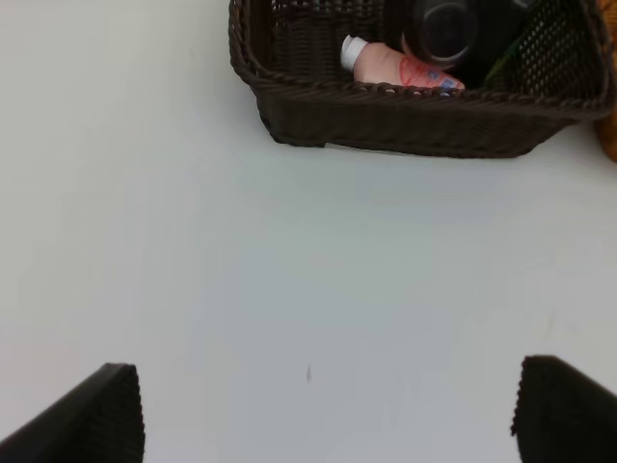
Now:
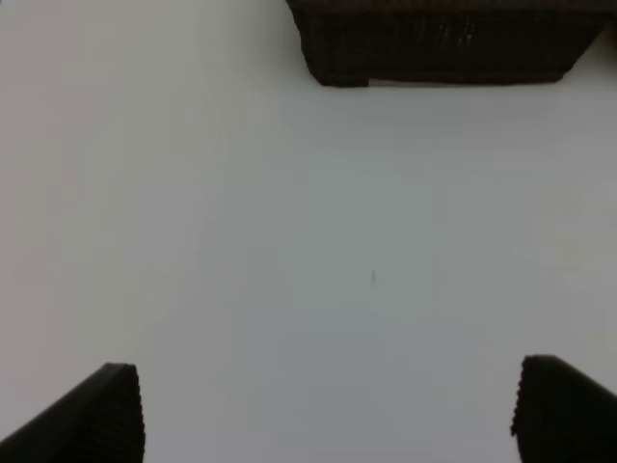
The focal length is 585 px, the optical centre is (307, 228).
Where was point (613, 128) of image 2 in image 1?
[562, 217]
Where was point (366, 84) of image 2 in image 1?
[323, 146]
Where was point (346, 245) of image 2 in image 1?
[285, 339]
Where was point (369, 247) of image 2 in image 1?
[308, 343]
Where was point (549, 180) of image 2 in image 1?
[491, 275]
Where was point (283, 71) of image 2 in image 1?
[237, 119]
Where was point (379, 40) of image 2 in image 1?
[338, 118]
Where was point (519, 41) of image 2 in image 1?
[481, 130]
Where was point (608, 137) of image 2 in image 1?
[556, 227]
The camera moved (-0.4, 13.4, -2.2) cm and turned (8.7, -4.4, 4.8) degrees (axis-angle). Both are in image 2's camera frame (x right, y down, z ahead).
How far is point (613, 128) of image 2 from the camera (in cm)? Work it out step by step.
Match in image 1: (562, 217)
Lens distortion: small
Corrected for the turn = (562, 217) rotated by (-8.7, 4.4, -4.8) degrees = (621, 283)
Shift in y = 283 - 128 = 155 px
Pixels from centre = 283 - 228 = 55 px
Depth = (focal length × move down - pixels from centre × move ahead) / shift = (585 × 13.4 - 55 × (-2.2)) / 155 = (7839 - (-121)) / 155 = 7960 / 155 = 51.4 cm
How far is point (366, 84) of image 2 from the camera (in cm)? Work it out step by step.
Match in image 1: (323, 146)
Lens distortion: small
Corrected for the turn = (323, 146) rotated by (-8.7, 4.4, -4.8) degrees = (365, 232)
Shift in y = 232 - 84 = 148 px
Pixels from centre = 232 - 228 = 4 px
Depth = (focal length × move down - pixels from centre × move ahead) / shift = (585 × 13.4 - 4 × (-2.2)) / 148 = (7839 - (-8.8)) / 148 = 7847.8 / 148 = 53.0 cm
